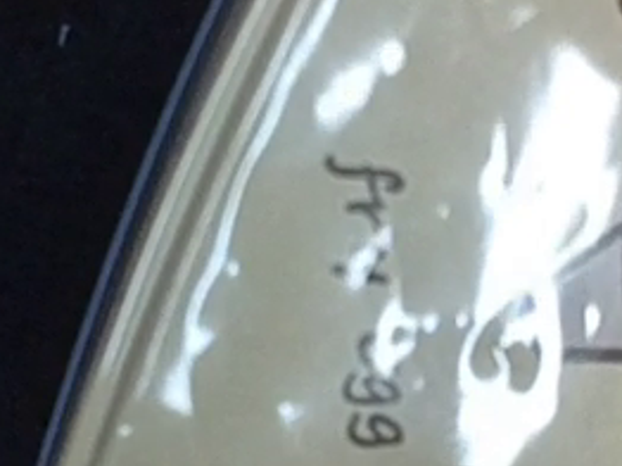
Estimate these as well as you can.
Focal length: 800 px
the spot at (357, 362) camera depth: 7.1cm.
the spot at (580, 443) camera depth: 7.7cm.
the spot at (105, 436) camera depth: 6.6cm.
the spot at (36, 13) camera depth: 12.7cm.
